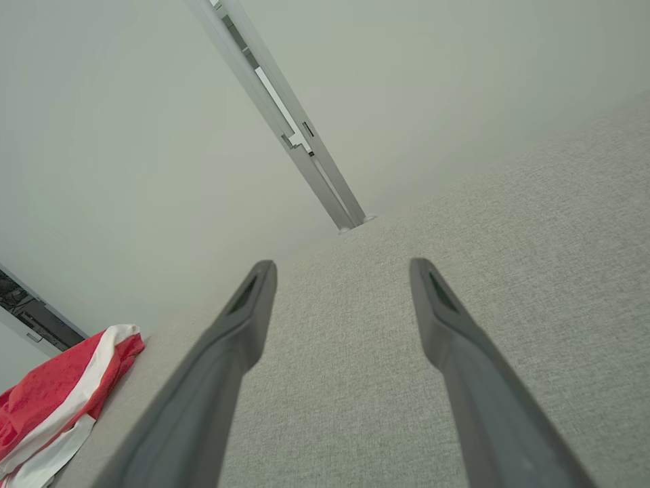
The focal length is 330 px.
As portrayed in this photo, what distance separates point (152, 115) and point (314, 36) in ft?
1.27

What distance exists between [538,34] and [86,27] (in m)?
0.86

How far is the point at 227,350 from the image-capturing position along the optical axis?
0.254 feet

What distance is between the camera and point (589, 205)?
0.27m

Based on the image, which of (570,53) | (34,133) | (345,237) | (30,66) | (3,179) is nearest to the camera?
(345,237)

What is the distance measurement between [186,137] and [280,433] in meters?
0.68

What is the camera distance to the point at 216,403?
6.7 centimetres

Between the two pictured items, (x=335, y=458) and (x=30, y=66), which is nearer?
(x=335, y=458)

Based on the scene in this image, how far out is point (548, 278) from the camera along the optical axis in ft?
0.78

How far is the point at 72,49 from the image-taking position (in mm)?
672

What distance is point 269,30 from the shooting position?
2.049ft

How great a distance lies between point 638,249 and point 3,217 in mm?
1309

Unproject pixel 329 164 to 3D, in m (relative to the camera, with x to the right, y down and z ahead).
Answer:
(0.010, -0.178, 0.748)

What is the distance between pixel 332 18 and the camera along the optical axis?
603 mm

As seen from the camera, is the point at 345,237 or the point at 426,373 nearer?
the point at 426,373

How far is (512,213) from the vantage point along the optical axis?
314 mm

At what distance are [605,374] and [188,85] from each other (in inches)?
30.82

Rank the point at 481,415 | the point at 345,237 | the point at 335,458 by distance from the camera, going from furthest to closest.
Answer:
the point at 345,237, the point at 335,458, the point at 481,415

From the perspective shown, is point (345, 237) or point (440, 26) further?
point (440, 26)

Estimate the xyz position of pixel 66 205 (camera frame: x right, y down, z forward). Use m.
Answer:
(-0.676, -0.100, 0.871)

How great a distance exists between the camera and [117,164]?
0.80m

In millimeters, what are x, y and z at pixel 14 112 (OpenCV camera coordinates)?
(-718, -305, 753)

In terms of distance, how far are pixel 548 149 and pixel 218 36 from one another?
1.991ft
